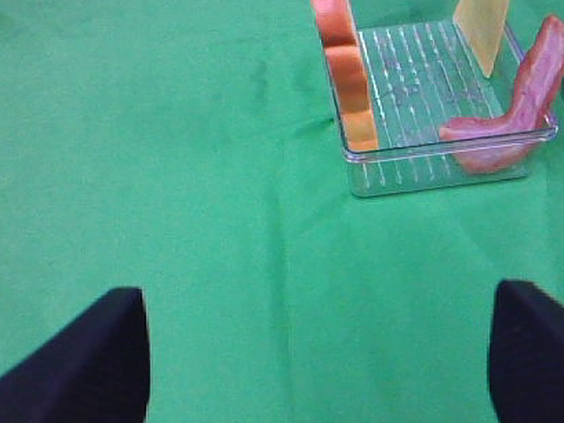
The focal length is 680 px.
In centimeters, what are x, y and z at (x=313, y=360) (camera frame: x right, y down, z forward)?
(1.8, 8.1, 38.2)

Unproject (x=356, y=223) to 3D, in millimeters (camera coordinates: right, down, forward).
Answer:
(47, 8, 433)

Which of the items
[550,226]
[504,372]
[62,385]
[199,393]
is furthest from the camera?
[550,226]

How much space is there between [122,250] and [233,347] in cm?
10.1

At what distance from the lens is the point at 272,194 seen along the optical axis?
452mm

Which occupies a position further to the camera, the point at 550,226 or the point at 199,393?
the point at 550,226

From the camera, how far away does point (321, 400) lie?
0.369 m

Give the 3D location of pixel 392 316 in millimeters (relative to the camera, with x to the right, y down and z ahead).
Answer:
(63, 60, 393)

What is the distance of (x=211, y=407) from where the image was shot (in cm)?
37.3

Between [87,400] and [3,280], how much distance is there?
36.5cm

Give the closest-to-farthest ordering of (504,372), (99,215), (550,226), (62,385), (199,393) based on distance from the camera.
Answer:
(62,385) < (504,372) < (199,393) < (550,226) < (99,215)

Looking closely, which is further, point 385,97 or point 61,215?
point 385,97

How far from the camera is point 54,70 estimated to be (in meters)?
0.544

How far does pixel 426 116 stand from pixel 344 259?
0.135 meters

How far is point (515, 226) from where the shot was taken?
1.384ft

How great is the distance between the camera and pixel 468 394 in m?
0.364

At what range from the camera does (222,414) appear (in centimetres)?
37.0

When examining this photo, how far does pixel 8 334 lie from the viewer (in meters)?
0.409

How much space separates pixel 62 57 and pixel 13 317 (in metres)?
0.232

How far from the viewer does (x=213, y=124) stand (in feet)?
1.625

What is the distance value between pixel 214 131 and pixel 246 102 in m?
0.036

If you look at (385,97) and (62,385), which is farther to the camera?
(385,97)

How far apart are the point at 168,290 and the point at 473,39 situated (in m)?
0.292
